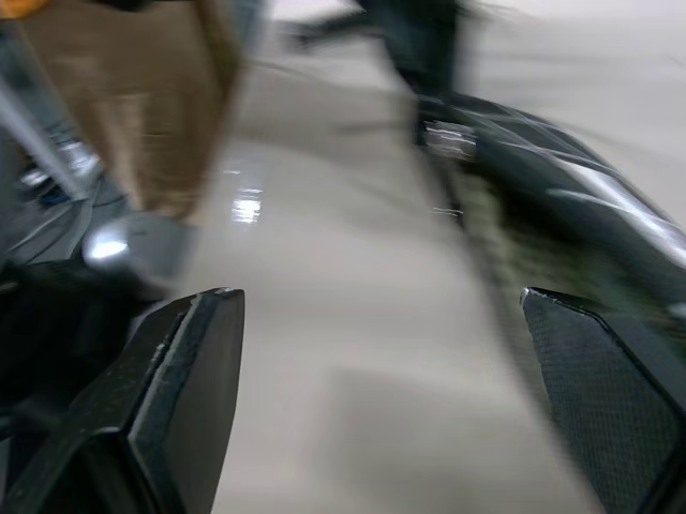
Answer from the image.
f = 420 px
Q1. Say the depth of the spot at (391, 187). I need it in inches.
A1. I'd say 9.4 in.

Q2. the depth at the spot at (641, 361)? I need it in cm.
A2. It's roughly 6.3 cm from the lens.

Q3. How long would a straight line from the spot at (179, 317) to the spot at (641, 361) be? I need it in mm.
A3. They're about 74 mm apart.

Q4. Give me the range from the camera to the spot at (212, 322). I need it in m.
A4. Estimated at 0.074 m.

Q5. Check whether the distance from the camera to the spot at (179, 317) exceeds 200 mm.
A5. No.

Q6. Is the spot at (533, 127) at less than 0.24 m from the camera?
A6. Yes.

